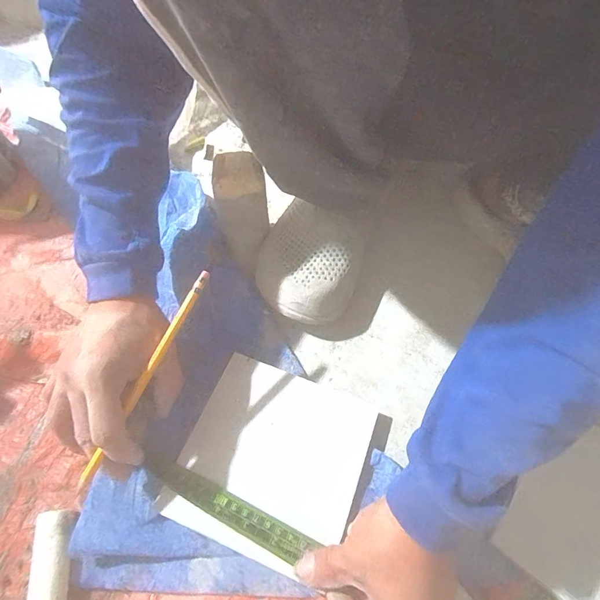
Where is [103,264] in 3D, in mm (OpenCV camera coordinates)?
(-155, -28, 306)

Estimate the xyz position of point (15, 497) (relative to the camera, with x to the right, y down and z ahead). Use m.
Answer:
(-0.239, 0.166, 0.328)

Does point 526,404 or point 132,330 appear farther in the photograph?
point 132,330

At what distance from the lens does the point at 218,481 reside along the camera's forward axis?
32.2 cm

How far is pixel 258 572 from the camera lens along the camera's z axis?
0.29 m

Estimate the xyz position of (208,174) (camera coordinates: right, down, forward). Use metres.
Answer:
(-0.128, -0.176, 0.544)

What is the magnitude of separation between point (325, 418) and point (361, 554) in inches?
4.94

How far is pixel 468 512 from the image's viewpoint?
8.74 inches

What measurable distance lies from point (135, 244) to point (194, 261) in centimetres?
10.0

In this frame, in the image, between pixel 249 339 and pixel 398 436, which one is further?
pixel 249 339

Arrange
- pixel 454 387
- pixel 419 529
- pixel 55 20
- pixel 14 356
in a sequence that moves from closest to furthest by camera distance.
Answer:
pixel 419 529
pixel 454 387
pixel 55 20
pixel 14 356

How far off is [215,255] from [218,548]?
267 mm

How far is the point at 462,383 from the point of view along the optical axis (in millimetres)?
247

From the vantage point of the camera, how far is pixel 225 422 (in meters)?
0.35

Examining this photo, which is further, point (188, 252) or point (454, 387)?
point (188, 252)

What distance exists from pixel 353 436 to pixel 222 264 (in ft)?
0.71

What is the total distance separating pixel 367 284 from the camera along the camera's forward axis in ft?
1.43

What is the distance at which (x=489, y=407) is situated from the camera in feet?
0.72

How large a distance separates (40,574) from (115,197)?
284 millimetres

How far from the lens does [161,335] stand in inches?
12.31

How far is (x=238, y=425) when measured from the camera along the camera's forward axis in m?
0.35

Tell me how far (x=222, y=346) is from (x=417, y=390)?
0.649ft

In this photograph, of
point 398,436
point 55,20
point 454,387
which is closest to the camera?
point 454,387
